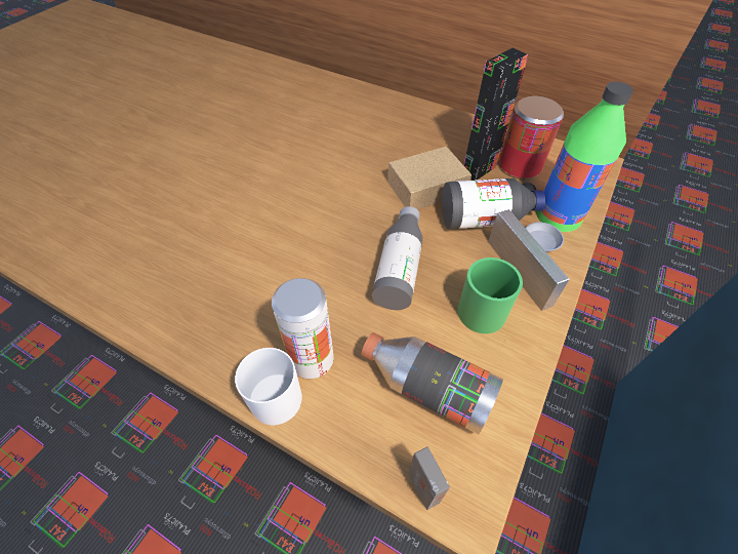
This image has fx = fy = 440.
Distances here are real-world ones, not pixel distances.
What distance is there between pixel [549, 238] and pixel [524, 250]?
11 cm
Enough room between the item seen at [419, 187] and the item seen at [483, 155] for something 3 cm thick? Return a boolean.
False
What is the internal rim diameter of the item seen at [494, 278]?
6 cm
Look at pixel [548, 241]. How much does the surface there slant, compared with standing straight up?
89 deg
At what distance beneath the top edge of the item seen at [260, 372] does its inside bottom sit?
6 cm
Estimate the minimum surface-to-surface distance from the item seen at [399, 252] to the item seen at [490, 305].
6 cm
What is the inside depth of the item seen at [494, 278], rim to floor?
7 cm
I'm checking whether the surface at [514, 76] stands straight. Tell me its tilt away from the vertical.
0 deg
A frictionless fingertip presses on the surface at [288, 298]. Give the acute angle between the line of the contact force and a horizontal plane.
90 deg
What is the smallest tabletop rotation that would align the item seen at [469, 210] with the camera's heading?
85 deg
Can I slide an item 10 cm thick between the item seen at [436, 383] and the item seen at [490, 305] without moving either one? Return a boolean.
False
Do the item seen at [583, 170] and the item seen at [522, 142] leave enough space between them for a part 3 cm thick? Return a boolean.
True
